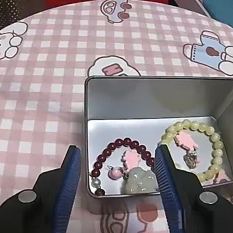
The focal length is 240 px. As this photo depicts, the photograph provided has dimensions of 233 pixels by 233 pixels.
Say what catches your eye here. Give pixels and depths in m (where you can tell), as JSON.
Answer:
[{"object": "dark red bead bracelet", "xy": [118, 143]}, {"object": "pale green jade pendant", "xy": [140, 178], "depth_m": 0.211}, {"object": "round bench", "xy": [25, 111], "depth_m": 0.243}, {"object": "yellow-green bead bracelet", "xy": [216, 142]}]

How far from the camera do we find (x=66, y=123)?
24.0cm

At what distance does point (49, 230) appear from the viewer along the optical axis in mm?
70

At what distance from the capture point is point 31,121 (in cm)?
23.7

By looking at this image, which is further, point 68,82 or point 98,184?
point 68,82

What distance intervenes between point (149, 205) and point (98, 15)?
27.9cm

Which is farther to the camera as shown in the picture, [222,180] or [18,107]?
[18,107]

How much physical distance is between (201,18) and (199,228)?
1.228 ft

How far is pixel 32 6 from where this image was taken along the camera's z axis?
0.855 m

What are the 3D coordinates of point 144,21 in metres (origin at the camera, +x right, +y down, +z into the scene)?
(0.043, -0.142, 0.341)

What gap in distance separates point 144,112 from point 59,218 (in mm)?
170

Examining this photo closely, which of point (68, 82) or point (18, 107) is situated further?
point (68, 82)

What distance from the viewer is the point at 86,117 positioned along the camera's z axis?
172 millimetres

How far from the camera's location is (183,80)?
0.649 feet

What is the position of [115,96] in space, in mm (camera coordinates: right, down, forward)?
(-1, -17, 209)

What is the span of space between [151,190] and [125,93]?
8.9 cm

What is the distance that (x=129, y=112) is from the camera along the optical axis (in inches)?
9.26

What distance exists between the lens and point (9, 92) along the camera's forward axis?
0.828 feet
